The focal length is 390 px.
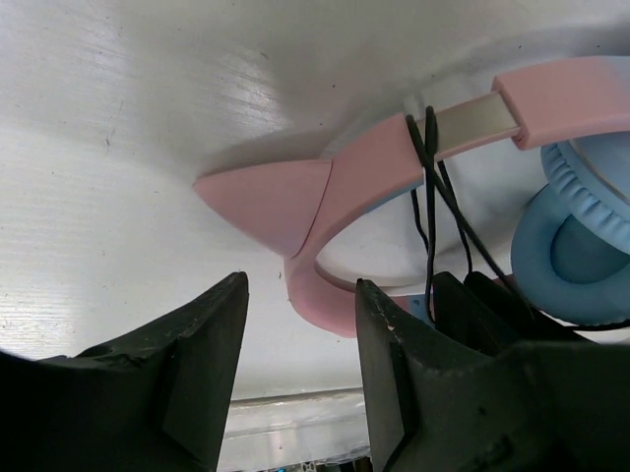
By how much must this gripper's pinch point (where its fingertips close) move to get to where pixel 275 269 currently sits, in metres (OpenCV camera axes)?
(-0.015, 0.000, 0.060)

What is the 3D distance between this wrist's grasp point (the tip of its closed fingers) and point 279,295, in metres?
0.088

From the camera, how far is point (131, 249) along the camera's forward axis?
169mm

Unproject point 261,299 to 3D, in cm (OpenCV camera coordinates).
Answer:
(-3.2, 3.6, 23.2)

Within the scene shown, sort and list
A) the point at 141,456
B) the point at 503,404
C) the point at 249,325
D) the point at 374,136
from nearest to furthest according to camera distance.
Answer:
1. the point at 503,404
2. the point at 141,456
3. the point at 374,136
4. the point at 249,325

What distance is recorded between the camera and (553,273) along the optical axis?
19.0 centimetres

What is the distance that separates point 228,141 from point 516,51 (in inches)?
4.14

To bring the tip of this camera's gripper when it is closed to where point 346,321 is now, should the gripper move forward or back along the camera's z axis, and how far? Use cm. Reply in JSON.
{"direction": "forward", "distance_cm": 7.4}

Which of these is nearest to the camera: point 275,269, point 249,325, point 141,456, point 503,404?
point 503,404

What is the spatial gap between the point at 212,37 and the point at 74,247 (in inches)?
4.21

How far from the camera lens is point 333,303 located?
0.215 m

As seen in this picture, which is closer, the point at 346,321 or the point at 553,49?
the point at 553,49

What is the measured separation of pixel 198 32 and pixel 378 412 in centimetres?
11.0

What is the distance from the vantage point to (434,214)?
19.2cm

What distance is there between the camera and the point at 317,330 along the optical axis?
29.2cm

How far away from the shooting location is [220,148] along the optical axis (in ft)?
0.450

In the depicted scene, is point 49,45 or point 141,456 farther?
point 49,45

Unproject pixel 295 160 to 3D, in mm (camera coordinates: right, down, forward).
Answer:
(-7, -30, 149)

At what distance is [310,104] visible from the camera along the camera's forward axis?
5.17 inches

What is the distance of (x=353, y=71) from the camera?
125 millimetres

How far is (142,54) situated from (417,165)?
0.086 metres

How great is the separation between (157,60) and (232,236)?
86 millimetres

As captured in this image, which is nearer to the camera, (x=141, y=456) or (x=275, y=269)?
(x=141, y=456)

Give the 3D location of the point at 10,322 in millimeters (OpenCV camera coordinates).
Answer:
(-152, 41, 191)

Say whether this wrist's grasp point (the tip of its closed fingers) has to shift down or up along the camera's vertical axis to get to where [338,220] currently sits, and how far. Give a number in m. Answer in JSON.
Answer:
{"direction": "up", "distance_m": 0.023}

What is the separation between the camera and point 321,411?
486 millimetres

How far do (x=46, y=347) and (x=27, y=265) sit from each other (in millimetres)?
84
